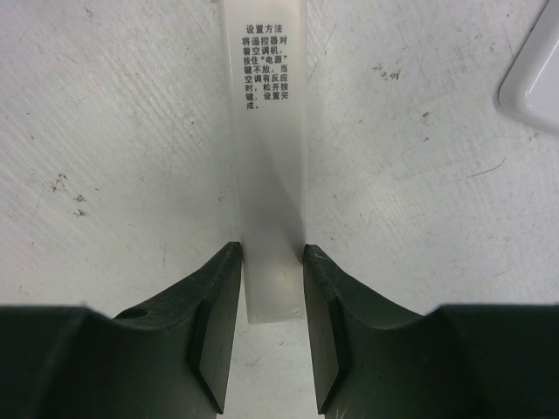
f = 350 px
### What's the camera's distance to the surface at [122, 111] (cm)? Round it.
The surface at [122, 111] sits about 14 cm away.

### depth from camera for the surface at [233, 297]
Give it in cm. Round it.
The depth is 13 cm.

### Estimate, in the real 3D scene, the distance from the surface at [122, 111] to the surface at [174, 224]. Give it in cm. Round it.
My estimate is 6 cm.

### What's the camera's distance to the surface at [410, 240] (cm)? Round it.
I'd say 18 cm.

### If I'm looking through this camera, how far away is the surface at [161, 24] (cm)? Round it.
The surface at [161, 24] sits about 13 cm away.

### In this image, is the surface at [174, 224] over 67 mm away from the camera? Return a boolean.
True

